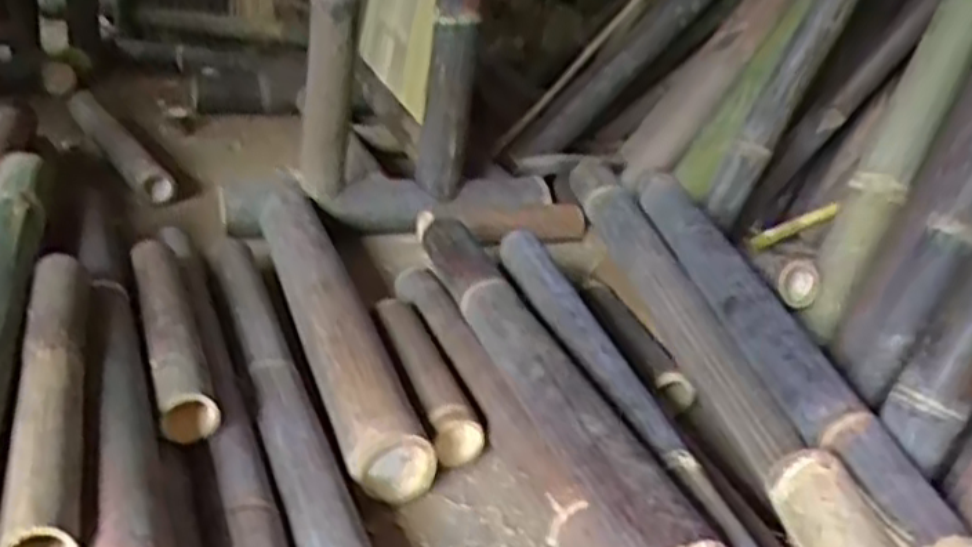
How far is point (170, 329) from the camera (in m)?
0.902
